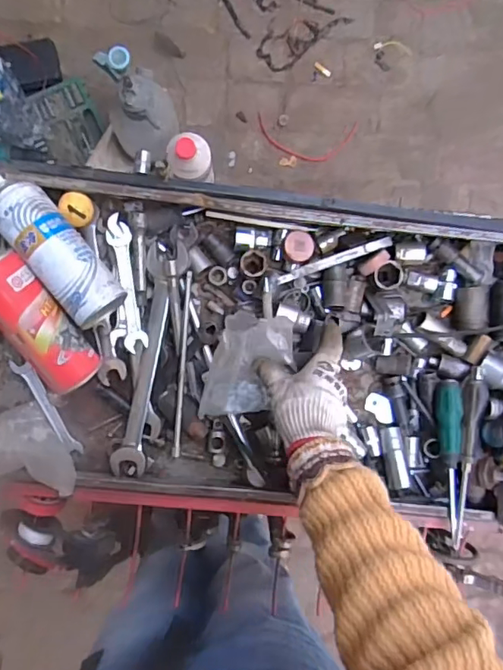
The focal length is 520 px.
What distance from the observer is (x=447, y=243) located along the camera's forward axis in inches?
25.08

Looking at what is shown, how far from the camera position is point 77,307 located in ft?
1.832

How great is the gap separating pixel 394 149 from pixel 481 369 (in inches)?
32.07

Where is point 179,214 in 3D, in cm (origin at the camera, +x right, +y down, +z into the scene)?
(-8.6, -14.3, 63.3)

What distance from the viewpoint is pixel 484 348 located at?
64.7 cm

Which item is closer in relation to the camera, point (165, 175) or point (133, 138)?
point (165, 175)

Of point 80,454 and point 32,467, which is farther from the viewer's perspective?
point 80,454

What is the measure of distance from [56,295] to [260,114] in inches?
36.22

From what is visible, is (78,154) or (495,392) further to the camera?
(78,154)

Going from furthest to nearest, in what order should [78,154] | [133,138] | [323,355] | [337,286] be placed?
[78,154] → [133,138] → [337,286] → [323,355]

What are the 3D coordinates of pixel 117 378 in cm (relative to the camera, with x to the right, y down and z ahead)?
(-16.3, 5.4, 63.2)

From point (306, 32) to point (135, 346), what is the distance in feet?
3.397

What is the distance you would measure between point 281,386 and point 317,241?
0.671ft

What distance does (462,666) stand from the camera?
322 mm

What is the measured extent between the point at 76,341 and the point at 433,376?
1.400 ft

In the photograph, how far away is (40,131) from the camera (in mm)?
1254

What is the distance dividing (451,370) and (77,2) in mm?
1254

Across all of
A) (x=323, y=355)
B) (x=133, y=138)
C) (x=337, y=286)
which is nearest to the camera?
(x=323, y=355)

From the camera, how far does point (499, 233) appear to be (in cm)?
60.7

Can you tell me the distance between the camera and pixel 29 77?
125.2 centimetres

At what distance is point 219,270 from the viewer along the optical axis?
0.655 m

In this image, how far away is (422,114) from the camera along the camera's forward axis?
1276 millimetres

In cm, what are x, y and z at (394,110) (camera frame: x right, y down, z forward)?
(34.1, -53.5, 129.2)
